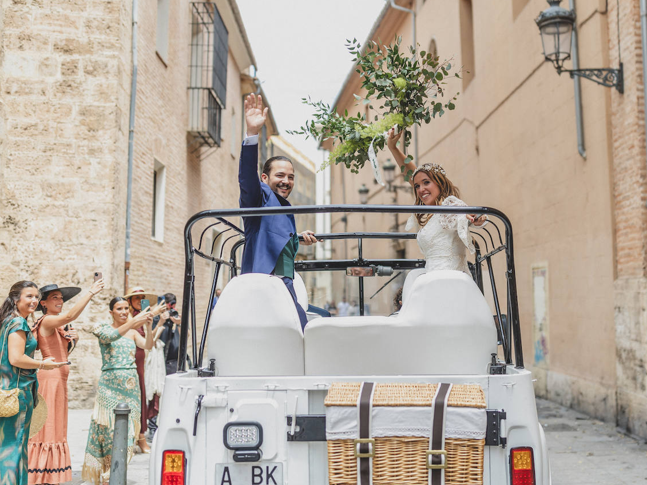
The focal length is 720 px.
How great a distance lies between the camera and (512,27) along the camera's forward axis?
43.7ft

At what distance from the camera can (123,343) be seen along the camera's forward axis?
630cm

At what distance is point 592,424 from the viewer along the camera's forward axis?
378 inches

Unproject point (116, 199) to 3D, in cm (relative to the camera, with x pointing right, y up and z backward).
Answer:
(-296, 61, -1025)

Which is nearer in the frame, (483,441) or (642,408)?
(483,441)

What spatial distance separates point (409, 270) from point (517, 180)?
870cm

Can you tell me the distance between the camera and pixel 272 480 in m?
3.01

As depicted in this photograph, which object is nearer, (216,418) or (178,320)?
(216,418)

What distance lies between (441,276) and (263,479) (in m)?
1.17

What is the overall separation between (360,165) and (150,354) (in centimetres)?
385

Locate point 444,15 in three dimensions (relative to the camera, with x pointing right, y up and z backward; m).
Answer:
(3.13, 5.87, -18.49)

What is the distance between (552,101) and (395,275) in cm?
722

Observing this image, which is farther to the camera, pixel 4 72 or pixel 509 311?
pixel 4 72

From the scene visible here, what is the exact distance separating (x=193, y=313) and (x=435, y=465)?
1459 millimetres

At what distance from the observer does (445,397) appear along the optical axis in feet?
9.59

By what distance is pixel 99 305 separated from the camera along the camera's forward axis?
10.0 meters

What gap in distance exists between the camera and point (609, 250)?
9.52 meters

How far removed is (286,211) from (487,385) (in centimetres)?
118

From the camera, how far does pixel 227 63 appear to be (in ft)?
63.2

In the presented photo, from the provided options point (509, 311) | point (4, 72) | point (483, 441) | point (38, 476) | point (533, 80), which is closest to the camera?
point (483, 441)

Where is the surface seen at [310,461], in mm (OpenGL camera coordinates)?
(-55, -921, -3023)

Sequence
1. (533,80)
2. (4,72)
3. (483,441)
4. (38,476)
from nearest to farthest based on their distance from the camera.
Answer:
1. (483,441)
2. (38,476)
3. (4,72)
4. (533,80)

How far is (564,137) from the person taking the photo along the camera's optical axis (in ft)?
36.3
